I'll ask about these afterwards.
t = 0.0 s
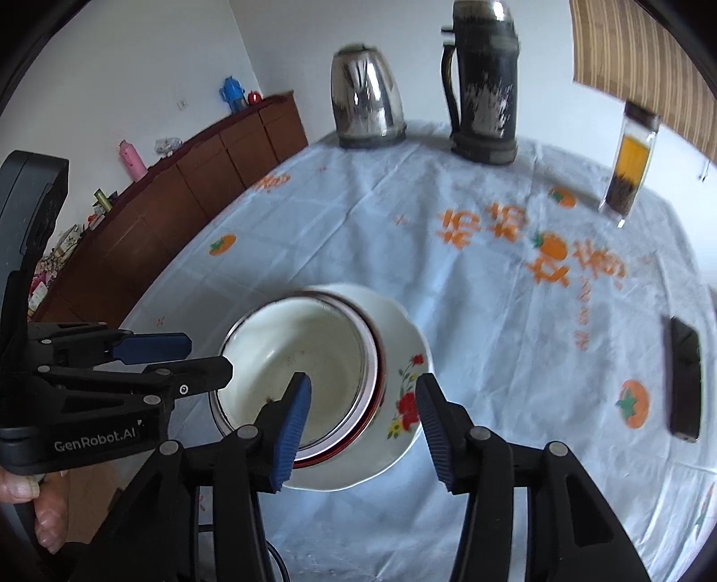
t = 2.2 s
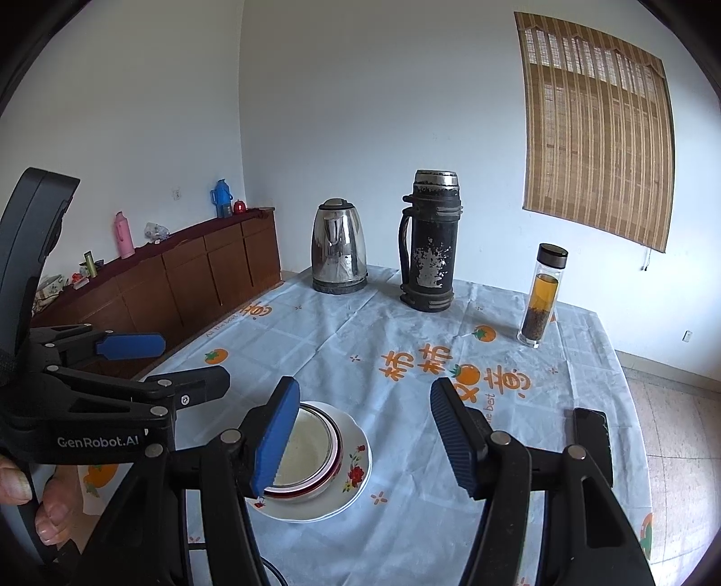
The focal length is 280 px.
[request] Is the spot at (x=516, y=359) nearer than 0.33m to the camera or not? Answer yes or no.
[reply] no
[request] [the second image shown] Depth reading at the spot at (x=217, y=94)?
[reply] about 1.81m
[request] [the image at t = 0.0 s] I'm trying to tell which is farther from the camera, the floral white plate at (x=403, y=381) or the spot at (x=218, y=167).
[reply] the spot at (x=218, y=167)
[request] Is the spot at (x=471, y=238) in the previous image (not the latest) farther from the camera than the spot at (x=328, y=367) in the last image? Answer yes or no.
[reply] no
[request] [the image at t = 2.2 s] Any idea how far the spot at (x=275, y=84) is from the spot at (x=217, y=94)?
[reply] about 0.63m
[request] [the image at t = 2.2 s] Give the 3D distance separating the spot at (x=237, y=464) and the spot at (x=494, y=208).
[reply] about 1.92m
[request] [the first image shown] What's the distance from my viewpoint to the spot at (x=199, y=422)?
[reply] about 0.24m
